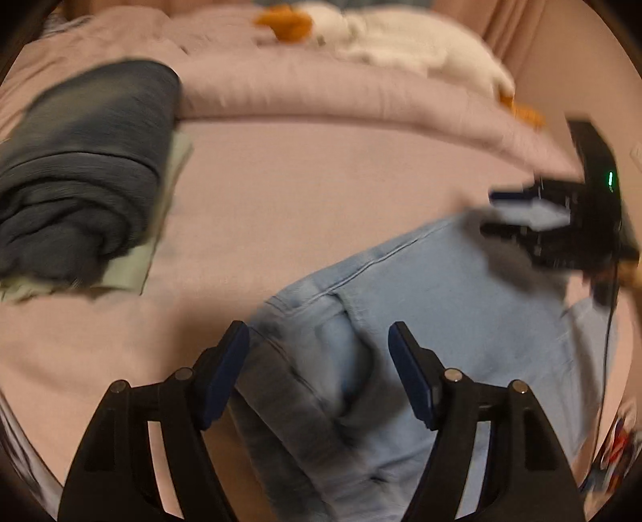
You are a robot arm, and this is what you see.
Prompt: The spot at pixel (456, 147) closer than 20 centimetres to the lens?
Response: No.

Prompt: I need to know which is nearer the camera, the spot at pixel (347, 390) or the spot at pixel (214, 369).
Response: The spot at pixel (214, 369).

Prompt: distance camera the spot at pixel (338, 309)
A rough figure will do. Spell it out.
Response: Fifteen centimetres.

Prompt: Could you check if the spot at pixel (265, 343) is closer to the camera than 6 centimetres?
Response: No.

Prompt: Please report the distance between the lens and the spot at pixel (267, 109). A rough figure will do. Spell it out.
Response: Twenty-three centimetres.

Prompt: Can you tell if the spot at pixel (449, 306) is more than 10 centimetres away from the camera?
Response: Yes.

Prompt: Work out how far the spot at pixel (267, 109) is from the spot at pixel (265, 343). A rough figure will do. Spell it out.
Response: Twenty-four centimetres.

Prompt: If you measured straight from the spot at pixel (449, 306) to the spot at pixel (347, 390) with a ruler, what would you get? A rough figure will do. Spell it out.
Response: Ten centimetres.

